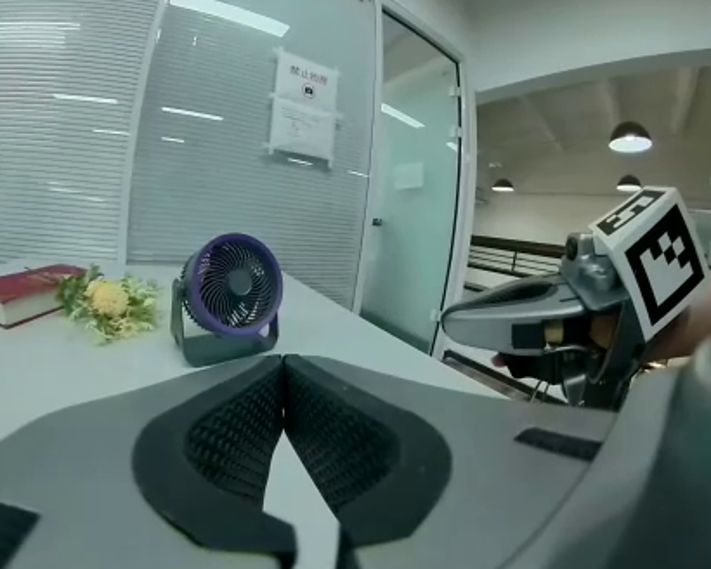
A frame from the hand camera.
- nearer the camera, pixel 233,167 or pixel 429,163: Pixel 233,167
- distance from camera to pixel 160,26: 499 mm
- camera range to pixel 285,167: 1016 mm
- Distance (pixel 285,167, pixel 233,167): 234 mm
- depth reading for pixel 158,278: 650 mm
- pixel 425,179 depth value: 2099 mm
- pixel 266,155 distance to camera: 947 mm
